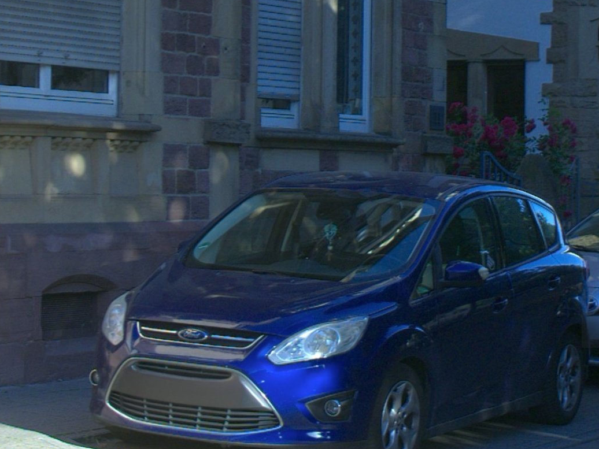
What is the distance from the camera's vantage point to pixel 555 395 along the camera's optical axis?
12694 millimetres

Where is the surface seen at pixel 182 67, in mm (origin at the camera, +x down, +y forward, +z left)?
(-1187, 14990, 881)

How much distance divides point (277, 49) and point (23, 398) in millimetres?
4864

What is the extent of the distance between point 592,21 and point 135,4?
10748mm

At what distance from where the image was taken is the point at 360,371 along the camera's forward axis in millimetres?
10375

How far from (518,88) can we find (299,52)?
12.9 metres

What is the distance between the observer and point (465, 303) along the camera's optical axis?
11287 millimetres

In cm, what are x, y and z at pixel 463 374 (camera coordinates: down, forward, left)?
(84, 1125, -93)

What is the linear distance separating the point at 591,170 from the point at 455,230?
13.1 metres

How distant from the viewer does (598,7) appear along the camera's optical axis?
2431cm

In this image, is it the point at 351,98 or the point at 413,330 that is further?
the point at 351,98

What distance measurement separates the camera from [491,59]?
25.0 meters

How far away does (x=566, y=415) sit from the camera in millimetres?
12849

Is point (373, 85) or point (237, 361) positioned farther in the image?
point (373, 85)

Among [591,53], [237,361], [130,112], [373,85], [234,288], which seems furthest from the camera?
[591,53]

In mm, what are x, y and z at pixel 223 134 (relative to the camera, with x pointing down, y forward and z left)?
(-701, 15459, 594)

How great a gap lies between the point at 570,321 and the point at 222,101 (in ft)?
13.0

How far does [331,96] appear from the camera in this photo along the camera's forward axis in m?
17.6

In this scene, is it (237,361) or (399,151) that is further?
(399,151)

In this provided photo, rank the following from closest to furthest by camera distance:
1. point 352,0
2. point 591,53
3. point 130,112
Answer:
point 130,112
point 352,0
point 591,53

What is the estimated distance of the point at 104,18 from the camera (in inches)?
569

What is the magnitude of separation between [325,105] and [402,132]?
1378mm

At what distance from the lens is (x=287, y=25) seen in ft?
56.2
